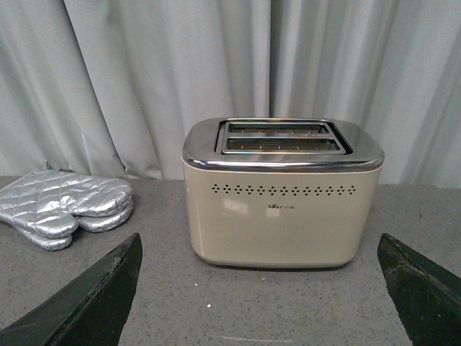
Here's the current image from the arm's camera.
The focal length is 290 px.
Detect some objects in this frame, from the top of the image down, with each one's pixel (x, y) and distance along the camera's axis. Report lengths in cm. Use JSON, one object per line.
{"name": "white curtain", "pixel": [117, 88], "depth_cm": 51.8}
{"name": "cream toaster", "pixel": [267, 192], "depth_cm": 33.8}
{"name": "silver oven mitt", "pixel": [46, 207], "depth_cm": 49.2}

